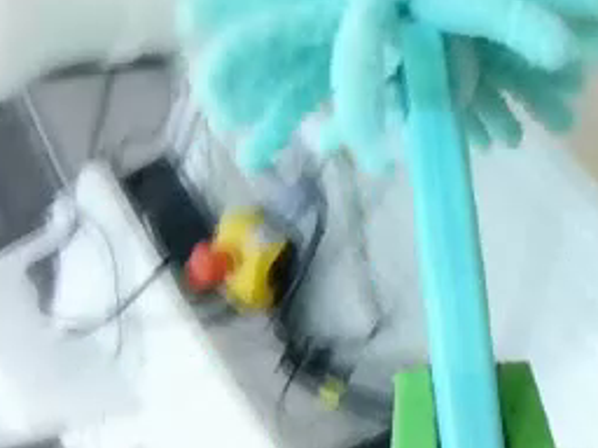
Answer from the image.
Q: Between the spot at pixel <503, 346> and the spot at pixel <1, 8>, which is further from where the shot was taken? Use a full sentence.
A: Of the spot at pixel <1, 8> and the spot at pixel <503, 346>, the one with the larger depth is the spot at pixel <503, 346>.
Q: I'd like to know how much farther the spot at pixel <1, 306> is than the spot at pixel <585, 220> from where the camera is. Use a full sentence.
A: The additional distance from the camera to the spot at pixel <1, 306>, beyond the spot at pixel <585, 220>, is 14.4 inches.
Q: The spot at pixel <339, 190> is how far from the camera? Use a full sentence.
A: The spot at pixel <339, 190> has a depth from the camera of 31.5 inches.
